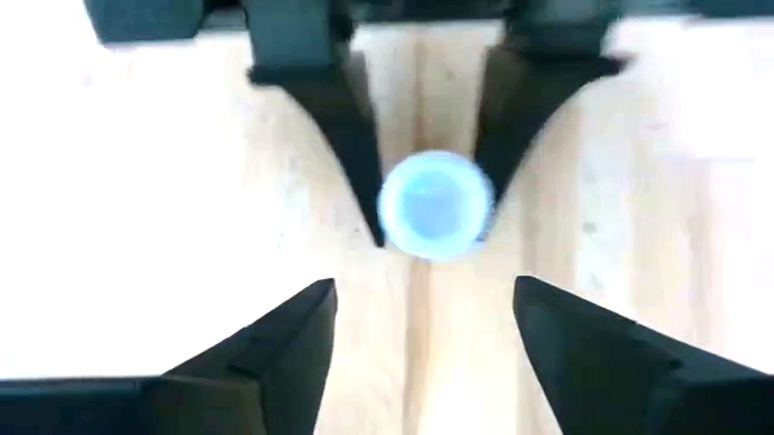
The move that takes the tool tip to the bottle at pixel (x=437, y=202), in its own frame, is 0.2 in right, 0.8 in up and 0.6 in forward.
